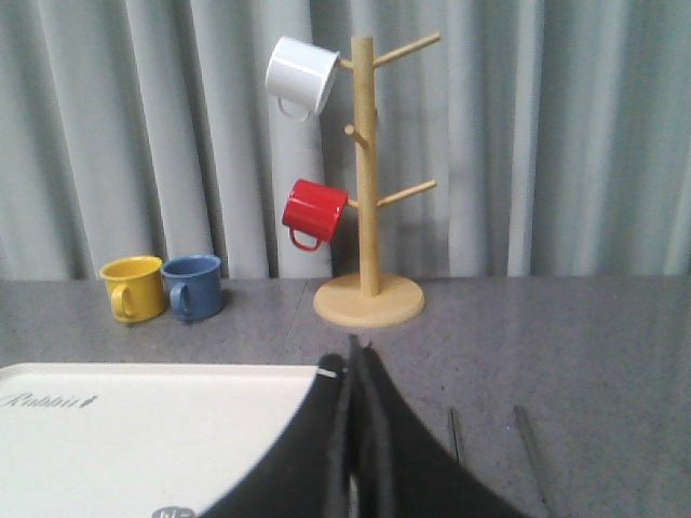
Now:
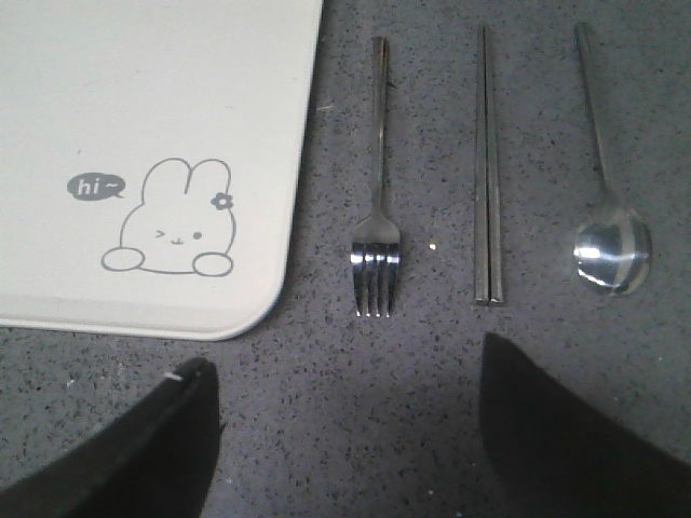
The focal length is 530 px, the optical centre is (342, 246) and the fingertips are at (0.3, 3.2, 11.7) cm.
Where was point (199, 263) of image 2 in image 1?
out of view
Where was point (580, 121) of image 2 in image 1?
[527, 468]
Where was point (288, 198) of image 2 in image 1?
out of view
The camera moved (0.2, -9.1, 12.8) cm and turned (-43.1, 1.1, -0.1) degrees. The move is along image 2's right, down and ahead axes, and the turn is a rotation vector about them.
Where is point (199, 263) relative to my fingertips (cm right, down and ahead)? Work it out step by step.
In image 1: out of view, so can't triangulate
Depth ≈ 27.2 cm
Right of the camera = (x − centre x) × depth ÷ focal length = (199 − 342) × 27.2 ÷ 530 = -7.3 cm
Down from the camera = (y − centre y) × depth ÷ focal length = (263 − 246) × 27.2 ÷ 530 = 0.9 cm
Offset = (right, down, depth) − fingertips = (-7.3, 0.9, 27.2) − (0.3, 3.2, 11.7) = (-7.6, -2.3, 15.5) cm
Between the fingers? no
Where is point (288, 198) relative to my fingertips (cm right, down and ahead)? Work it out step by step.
In image 1: out of view, so can't triangulate
Depth ≈ 27.5 cm
Right of the camera = (x − centre x) × depth ÷ focal length = (288 − 342) × 27.5 ÷ 530 = -2.8 cm
Down from the camera = (y − centre y) × depth ÷ focal length = (198 − 246) × 27.5 ÷ 530 = -2.5 cm
Offset = (right, down, depth) − fingertips = (-2.8, -2.5, 27.5) − (0.3, 3.2, 11.7) = (-3.1, -5.7, 15.8) cm
Between the fingers? no
